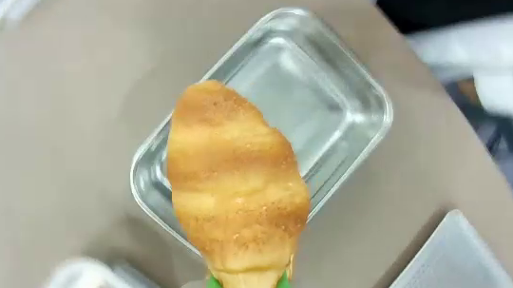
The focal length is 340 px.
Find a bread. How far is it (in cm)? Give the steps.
Position in the image: (236, 183)
Edges: (187, 88), (281, 275)
Span in the image = sqrt((281 - 187)^2 + (275 - 88)^2) = 209 px
True span ≈ 7.1 cm
Distance = focal length * true span / span in the image = 340 * 7.1 / 209 = 11.6 cm
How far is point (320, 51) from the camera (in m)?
0.268
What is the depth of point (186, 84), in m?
0.282
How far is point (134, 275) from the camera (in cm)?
28.2
